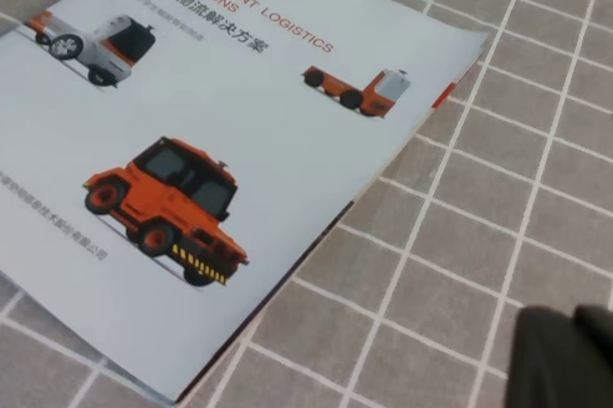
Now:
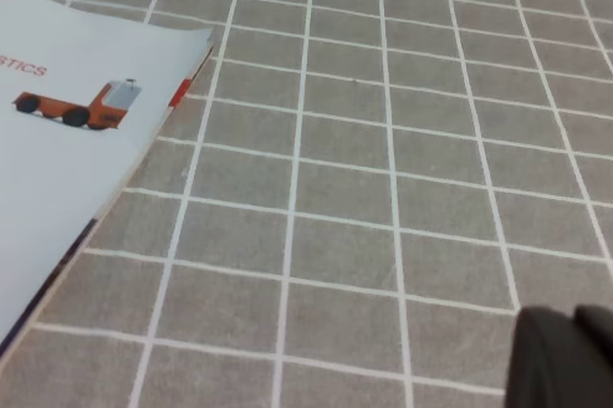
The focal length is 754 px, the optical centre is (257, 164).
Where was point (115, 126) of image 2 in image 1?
[382, 115]
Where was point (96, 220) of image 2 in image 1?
[353, 202]
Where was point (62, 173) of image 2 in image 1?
[332, 151]
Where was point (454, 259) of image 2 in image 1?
out of view
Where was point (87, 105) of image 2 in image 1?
[362, 89]
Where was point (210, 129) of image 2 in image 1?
[463, 137]
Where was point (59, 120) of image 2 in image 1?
[337, 99]
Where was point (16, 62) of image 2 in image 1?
[310, 35]
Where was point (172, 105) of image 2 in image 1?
[435, 106]
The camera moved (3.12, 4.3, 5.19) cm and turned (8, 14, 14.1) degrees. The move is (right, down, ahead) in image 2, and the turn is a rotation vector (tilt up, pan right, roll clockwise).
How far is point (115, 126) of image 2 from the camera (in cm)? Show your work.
Same point in image 1: (382, 115)
Lens distortion: small
Without the rotation = (382, 115) rotated by (-8, -14, -14.1) degrees = (195, 214)
Parallax in y = 214 - 126 = 88 px
Pixels from centre = 214 - 164 = 50 px
Depth = (focal length · move down - pixels from centre · move ahead) / parallax = (754 · 4.3 - 50 · 5.19) / 88 = (3242.2 - 259.5) / 88 = 2982.7 / 88 = 33.9 cm
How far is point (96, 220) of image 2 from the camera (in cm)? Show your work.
Same point in image 1: (353, 202)
Lens distortion: small
Without the rotation = (353, 202) rotated by (-8, -14, -14.1) degrees = (189, 306)
Parallax in x = 189 - 96 = 93 px
Pixels from centre = 189 - 257 = -68 px
Depth = (focal length · move right - pixels from centre · move ahead) / parallax = (754 · 3.12 - (-68) · 5.19) / 93 = (2352.48 - (-352.92)) / 93 = 2705.4 / 93 = 29.1 cm
